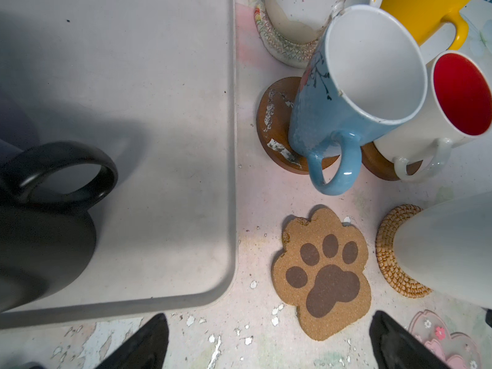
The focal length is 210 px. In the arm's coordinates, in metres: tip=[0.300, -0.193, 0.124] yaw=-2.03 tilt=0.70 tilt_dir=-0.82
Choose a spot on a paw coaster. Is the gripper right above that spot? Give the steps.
Paw coaster: pixel (320, 282)
Spot straight below the gripper: (232, 279)
Offset right in the picture ≈ 0.093 m
Offset up in the picture ≈ -0.007 m
Picture right, in the arm's axes = (cos(yaw), sin(yaw)) = (cos(-2.03), sin(-2.03)) = (-0.443, -0.896)
Picture up, in the arm's axes = (-sin(yaw), cos(yaw)) = (0.896, -0.443)
Move = offset right * picture right + offset up * picture up = 0.093 * (-0.443, -0.896) + (-0.007) * (0.896, -0.443) = (-0.047, -0.080) m
Goal = tip + move = (0.300, -0.193) + (-0.047, -0.080) = (0.253, -0.273) m
Length of the move = sqrt((-0.047)^2 + (-0.080)^2) = 0.093 m
Lined up (within 0.02 m)? 0.093 >= 0.02, so no
